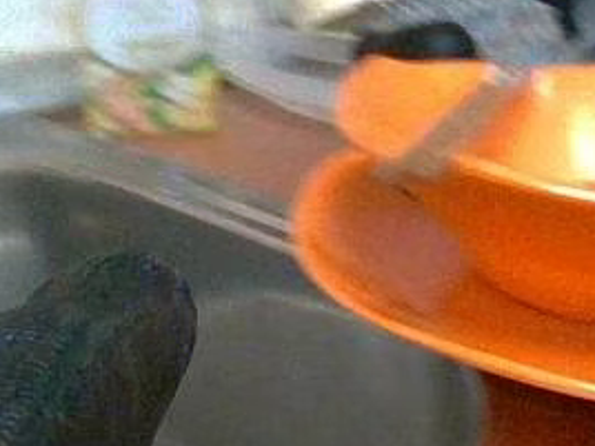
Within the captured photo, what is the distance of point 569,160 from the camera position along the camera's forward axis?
0.350 metres

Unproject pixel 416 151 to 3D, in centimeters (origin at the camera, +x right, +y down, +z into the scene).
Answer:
(3.1, -1.8, 22.9)

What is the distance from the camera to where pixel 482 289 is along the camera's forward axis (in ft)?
0.948

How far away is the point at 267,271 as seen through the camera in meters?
0.370

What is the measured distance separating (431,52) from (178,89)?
14.4cm

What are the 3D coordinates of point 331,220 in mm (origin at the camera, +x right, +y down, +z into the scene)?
(13, 0, 324)

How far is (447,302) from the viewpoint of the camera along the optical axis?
278mm

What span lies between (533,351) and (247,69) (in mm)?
391

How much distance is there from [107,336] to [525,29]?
581mm

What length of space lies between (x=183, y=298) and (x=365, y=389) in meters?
0.239

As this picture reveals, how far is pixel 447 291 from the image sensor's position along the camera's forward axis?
287mm

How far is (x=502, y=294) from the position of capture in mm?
283

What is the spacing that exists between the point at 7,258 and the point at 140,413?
16.55 inches

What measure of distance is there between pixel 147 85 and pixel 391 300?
284 mm

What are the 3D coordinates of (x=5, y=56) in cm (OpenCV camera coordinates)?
(-18.2, -10.4, 58.8)

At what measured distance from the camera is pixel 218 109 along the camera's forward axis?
0.569 m

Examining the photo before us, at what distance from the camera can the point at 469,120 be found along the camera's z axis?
0.252 meters

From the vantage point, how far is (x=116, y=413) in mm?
79
